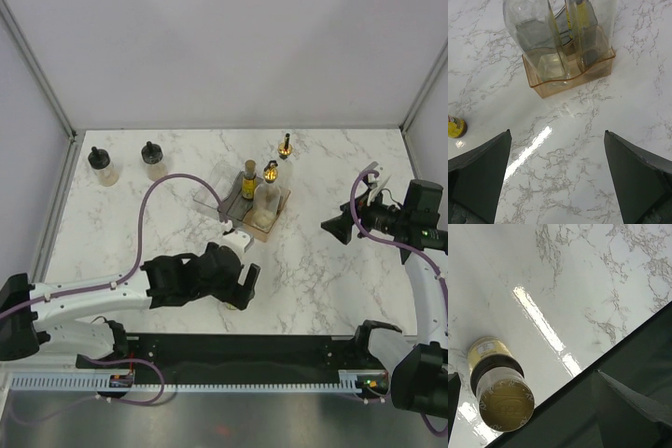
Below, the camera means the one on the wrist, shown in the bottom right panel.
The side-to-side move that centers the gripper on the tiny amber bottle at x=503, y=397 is 1.0 centimeters to the left.
